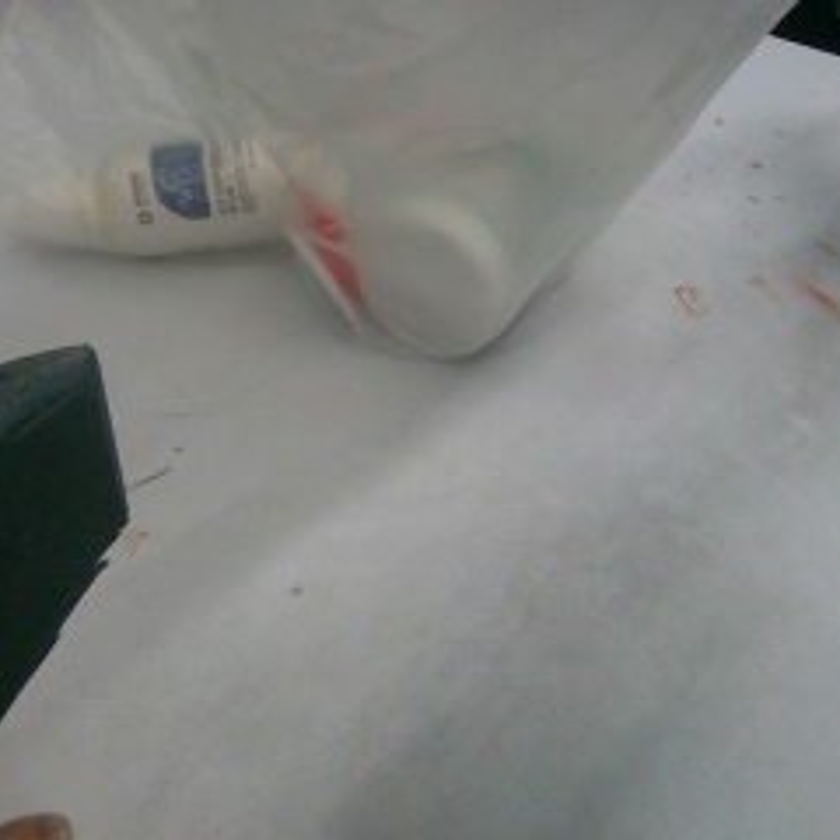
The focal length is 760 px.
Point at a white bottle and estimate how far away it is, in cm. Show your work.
Position in the image: (187, 197)
Edges: (138, 150), (149, 254)
Apparent size = √((149 - 138)² + (254 - 150)²) = 105 px
Physical size ≈ 2.8 cm
Depth = focal length × physical size / apparent size = 760 × 2.8 / 105 = 20.3 cm
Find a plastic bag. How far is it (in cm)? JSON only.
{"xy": [428, 134], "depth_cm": 18.6}
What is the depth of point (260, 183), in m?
0.212
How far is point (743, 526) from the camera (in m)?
0.176
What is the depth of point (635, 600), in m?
0.160
